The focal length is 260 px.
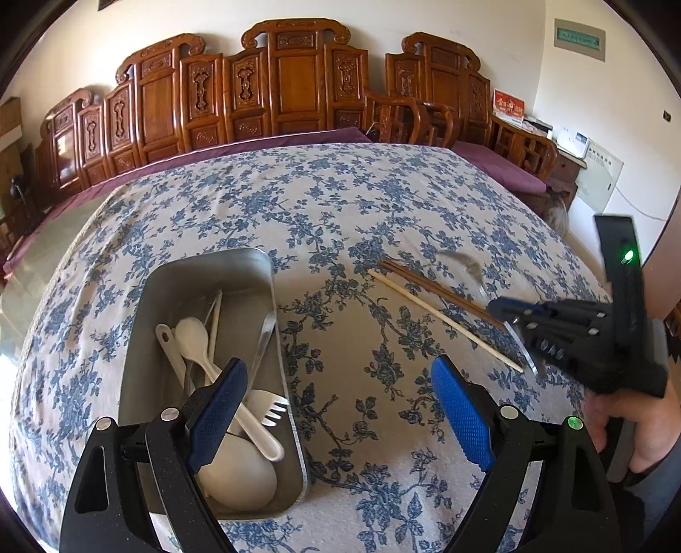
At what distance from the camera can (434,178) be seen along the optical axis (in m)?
0.489

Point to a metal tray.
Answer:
(269,300)

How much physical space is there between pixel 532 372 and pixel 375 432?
172mm

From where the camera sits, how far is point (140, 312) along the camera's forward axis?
0.173 meters

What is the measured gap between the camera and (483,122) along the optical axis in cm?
118.8

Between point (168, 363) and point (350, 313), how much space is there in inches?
7.05

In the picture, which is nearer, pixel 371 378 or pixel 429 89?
pixel 371 378

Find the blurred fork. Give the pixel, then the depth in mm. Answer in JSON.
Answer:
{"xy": [468, 264], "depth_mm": 306}

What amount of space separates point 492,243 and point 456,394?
0.329 meters

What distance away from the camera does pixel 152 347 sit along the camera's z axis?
0.590 ft

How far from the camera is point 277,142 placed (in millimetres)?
977

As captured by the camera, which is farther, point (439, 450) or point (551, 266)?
point (551, 266)

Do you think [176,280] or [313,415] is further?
[176,280]

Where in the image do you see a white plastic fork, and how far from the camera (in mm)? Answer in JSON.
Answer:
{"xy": [268, 406], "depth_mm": 163}

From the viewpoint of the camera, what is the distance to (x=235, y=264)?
0.231 metres

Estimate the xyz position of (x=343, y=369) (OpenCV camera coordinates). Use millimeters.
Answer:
(3, 66, 208)

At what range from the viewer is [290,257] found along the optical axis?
299mm

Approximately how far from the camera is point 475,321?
0.246 metres

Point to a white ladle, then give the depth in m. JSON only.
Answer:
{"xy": [238, 472], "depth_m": 0.125}

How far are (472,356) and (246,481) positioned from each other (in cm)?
21.3

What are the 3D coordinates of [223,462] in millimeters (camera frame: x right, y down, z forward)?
(-75, 111, 129)
